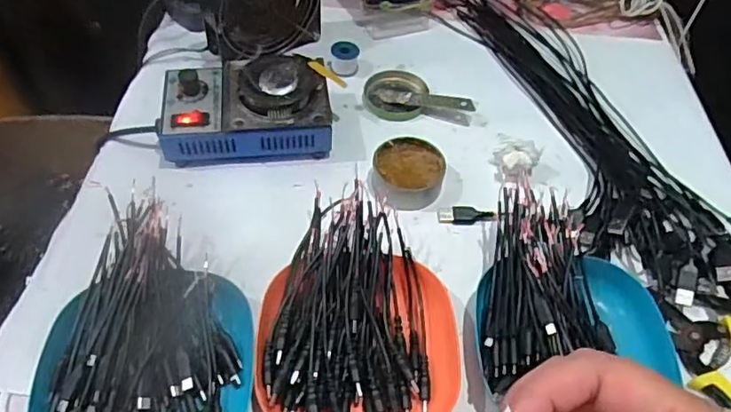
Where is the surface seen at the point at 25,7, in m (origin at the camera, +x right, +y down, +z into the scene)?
(-0.468, -0.273, 0.791)

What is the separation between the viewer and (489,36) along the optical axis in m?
0.66

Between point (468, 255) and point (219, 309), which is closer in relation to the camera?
point (219, 309)

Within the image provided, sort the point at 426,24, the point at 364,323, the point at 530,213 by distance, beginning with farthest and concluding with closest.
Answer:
the point at 426,24 > the point at 530,213 > the point at 364,323

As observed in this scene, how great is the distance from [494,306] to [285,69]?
10.95 inches

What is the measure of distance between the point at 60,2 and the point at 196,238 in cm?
47.7

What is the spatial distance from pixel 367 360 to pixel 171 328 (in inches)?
5.44

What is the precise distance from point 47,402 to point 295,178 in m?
0.26

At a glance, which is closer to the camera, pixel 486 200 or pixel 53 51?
pixel 486 200

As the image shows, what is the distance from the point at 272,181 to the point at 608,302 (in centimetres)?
30.0

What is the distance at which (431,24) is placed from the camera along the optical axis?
26.43 inches

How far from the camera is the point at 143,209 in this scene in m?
0.43

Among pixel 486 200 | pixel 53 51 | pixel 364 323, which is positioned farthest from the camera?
pixel 53 51

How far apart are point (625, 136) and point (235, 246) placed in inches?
15.33

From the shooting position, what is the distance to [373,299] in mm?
421

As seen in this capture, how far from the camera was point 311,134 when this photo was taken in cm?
51.6

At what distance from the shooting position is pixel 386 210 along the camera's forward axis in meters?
0.44

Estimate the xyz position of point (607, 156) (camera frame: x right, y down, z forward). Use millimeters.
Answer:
(231, -47, 549)

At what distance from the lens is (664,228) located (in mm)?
495

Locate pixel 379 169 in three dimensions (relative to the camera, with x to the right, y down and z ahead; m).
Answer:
(0.012, -0.032, 0.496)

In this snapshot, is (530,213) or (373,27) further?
(373,27)

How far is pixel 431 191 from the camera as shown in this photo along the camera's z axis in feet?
1.66

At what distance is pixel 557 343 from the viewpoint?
0.40 m
